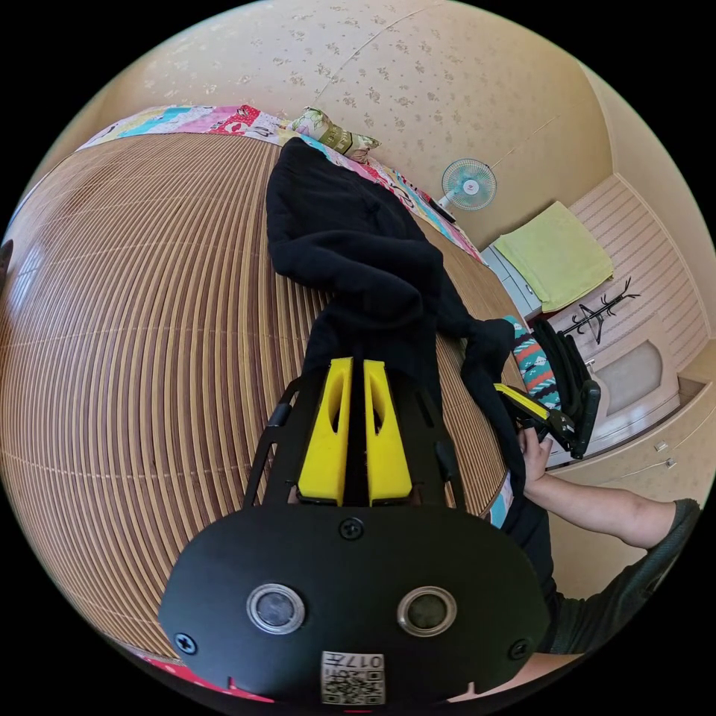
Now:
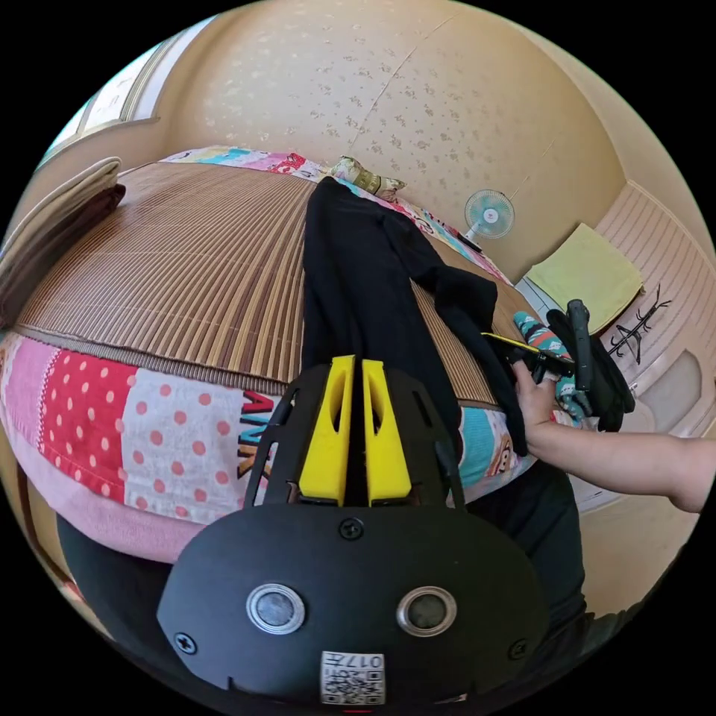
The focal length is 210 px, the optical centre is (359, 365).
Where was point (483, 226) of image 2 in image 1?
[461, 197]
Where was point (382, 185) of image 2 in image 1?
[354, 144]
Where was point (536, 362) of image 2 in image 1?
[543, 426]
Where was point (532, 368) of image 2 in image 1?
[537, 430]
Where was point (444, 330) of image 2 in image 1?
[473, 406]
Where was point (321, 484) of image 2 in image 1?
on the gripper
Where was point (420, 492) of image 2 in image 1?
on the gripper
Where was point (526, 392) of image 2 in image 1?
[532, 457]
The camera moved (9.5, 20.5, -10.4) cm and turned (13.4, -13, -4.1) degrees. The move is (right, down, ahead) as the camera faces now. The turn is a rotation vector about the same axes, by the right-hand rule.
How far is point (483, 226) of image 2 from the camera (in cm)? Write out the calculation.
Match in image 1: (461, 197)
Lens distortion: too large to triangulate
Depth by eye ≈ 125.6 cm
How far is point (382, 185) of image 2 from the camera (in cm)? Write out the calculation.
Match in image 1: (354, 144)
Lens distortion: too large to triangulate
Depth by eye ≈ 105.8 cm
